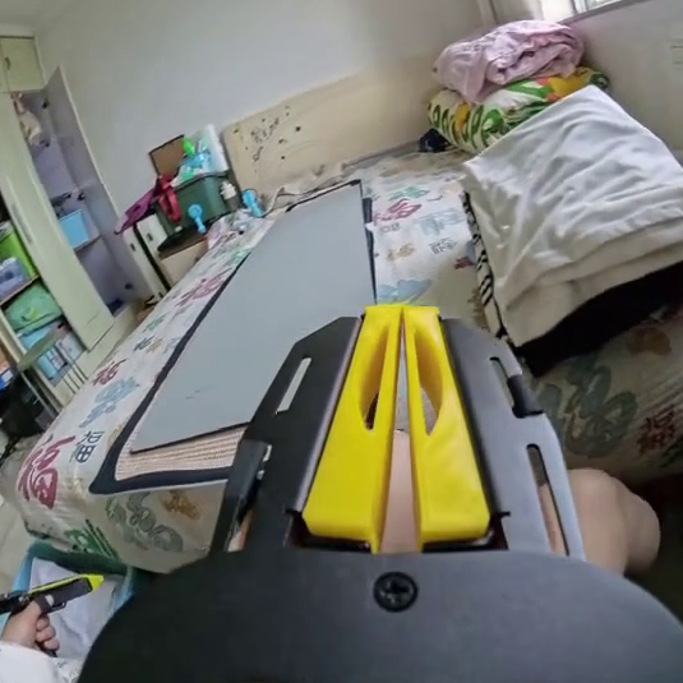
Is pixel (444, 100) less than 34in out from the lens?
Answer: No
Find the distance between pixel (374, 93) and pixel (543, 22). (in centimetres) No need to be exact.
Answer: 126cm
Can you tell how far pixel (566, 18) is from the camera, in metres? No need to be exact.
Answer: 1.00m
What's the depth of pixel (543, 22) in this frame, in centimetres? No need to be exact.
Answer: 101cm
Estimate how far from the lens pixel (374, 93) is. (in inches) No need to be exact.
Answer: 81in
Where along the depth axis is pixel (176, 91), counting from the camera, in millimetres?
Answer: 2145mm
